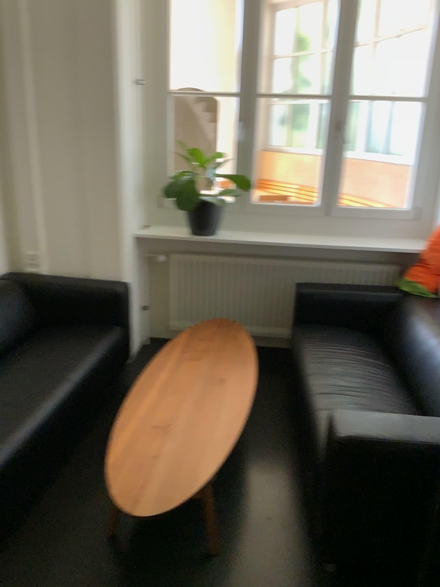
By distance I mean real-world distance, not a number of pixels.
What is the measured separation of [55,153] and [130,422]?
185cm

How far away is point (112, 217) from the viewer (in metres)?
3.14

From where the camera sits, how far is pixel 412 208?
343 cm

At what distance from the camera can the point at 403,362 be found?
2.56m

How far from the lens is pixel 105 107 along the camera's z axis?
294 centimetres

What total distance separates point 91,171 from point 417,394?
88.9 inches

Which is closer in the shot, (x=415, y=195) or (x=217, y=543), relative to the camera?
(x=217, y=543)

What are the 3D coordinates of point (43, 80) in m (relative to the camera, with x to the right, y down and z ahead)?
(-1.06, -1.25, 2.95)

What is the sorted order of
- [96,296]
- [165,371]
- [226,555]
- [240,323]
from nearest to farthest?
1. [226,555]
2. [165,371]
3. [96,296]
4. [240,323]

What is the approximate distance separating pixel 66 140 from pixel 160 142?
2.68 feet

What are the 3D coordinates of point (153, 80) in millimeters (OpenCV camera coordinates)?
(-466, -1468, 3480)

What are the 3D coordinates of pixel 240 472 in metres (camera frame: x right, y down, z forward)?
(0.11, 0.91, 2.39)

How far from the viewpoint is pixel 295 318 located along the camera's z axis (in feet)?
10.4

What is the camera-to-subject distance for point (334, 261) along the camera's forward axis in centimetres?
342

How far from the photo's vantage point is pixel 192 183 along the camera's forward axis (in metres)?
3.29

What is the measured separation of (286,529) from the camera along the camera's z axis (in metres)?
2.06

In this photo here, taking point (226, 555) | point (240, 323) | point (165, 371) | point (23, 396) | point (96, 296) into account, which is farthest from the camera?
point (240, 323)

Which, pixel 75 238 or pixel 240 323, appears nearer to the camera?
pixel 75 238

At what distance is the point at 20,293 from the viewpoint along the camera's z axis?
2939mm

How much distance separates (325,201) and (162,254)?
1.23 meters

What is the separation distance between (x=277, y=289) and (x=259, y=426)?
3.61ft

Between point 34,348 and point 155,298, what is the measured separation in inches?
45.7
